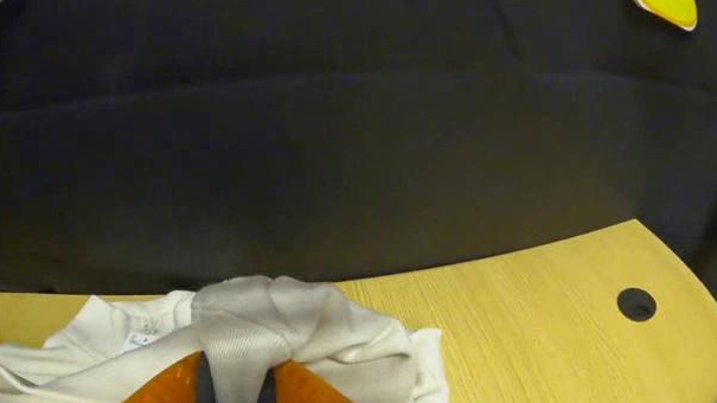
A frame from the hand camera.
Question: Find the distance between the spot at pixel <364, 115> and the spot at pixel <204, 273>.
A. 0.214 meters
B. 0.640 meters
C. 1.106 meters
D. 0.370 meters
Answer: A.

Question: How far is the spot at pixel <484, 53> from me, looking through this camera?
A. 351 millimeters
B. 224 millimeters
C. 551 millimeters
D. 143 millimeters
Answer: B.

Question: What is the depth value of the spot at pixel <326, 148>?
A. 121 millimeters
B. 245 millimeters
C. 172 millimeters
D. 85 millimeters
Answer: B.

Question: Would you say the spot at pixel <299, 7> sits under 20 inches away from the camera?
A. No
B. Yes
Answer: B.

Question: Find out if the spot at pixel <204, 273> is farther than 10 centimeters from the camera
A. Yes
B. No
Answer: A.

